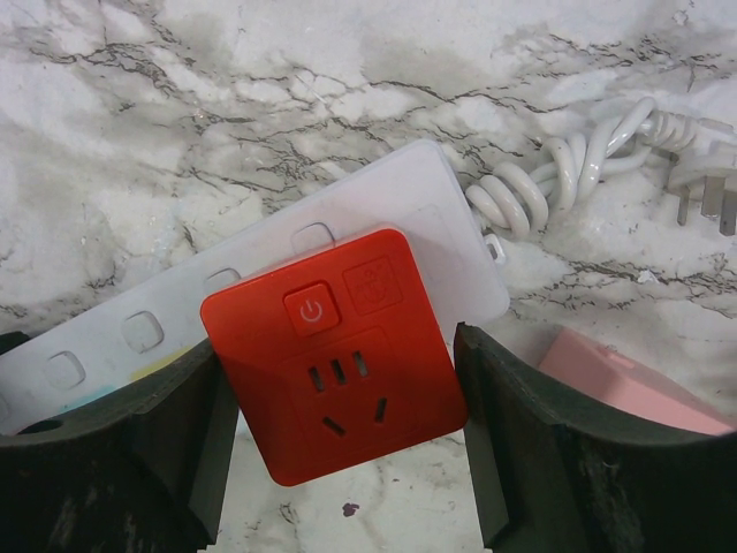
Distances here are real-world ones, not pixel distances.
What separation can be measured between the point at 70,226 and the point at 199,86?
0.093m

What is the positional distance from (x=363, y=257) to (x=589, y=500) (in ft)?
0.245

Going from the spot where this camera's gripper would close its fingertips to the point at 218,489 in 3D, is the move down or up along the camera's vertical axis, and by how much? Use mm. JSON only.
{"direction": "down", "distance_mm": 36}

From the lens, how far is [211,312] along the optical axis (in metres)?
0.119

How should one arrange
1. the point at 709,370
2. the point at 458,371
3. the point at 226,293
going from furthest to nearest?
the point at 709,370 > the point at 458,371 > the point at 226,293

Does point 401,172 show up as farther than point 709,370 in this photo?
No

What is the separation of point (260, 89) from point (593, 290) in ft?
0.582

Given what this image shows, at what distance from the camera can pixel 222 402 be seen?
121mm

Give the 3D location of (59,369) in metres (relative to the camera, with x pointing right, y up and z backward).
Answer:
(-0.136, -0.039, -0.194)

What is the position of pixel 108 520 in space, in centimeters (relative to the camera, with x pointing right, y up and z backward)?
(-4.2, -3.8, -7.1)

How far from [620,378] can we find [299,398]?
0.114 metres

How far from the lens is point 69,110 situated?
0.205 metres

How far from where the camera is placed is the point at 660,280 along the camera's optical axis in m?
0.207

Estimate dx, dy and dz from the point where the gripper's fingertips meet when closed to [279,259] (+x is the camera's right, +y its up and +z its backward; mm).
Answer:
(-31, 27, -31)

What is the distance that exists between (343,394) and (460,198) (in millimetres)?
82

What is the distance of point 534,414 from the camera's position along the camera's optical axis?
7.9cm

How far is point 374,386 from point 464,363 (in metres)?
0.029

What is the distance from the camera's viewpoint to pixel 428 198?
0.537 feet

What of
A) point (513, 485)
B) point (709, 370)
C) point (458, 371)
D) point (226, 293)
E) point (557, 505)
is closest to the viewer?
point (557, 505)

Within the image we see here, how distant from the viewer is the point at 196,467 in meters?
0.104

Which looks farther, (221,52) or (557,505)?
(221,52)

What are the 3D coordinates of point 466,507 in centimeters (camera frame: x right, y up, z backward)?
(5.0, -11.9, -23.4)

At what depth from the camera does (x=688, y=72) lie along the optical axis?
18.9 cm

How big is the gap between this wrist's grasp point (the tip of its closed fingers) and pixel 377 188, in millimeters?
56

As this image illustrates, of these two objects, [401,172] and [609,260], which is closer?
[401,172]

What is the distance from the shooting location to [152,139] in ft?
0.676

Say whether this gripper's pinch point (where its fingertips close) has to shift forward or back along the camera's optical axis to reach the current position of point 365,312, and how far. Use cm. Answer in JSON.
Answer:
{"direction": "back", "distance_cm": 2.9}
